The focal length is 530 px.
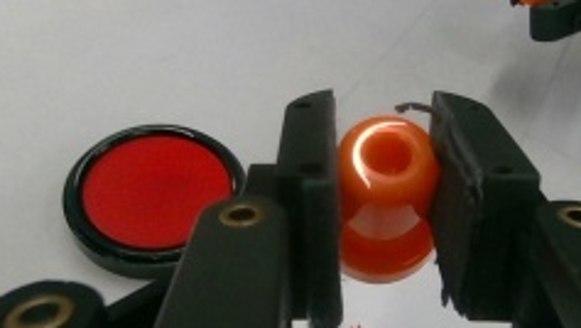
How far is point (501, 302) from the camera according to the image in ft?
0.272

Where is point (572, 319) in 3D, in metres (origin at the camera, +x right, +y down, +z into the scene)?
(0.034, 0.019, 0.060)

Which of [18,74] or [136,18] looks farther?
[136,18]

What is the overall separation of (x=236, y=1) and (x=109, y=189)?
0.526ft

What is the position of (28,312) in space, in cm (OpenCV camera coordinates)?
(-2.9, 1.7, 6.2)

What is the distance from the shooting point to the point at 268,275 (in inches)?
2.52

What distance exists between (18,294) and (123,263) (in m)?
0.132

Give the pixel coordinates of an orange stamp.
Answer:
(386,189)

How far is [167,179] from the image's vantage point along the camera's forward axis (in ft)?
0.712

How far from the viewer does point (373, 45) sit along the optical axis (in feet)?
1.036

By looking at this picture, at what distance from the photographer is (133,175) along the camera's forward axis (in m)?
0.217

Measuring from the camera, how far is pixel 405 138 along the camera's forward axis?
0.102 meters

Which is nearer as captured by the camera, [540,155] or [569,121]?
[540,155]

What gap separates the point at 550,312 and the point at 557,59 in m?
0.310

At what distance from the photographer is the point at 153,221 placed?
0.204 m

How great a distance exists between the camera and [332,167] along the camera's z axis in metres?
0.083

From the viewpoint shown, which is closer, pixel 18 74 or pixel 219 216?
pixel 219 216

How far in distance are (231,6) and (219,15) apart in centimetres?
1.2
